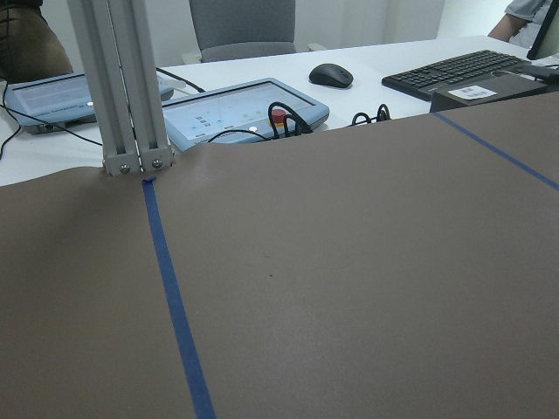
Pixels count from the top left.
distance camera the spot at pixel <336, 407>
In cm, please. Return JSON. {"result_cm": 22.9}
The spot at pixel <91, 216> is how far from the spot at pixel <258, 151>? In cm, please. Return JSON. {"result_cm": 19.3}
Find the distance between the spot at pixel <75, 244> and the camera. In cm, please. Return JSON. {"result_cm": 33.8}
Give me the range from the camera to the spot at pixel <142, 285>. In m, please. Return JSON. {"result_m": 0.303}
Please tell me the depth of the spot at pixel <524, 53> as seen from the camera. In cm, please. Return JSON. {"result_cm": 113.6}
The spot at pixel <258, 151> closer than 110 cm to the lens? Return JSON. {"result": true}
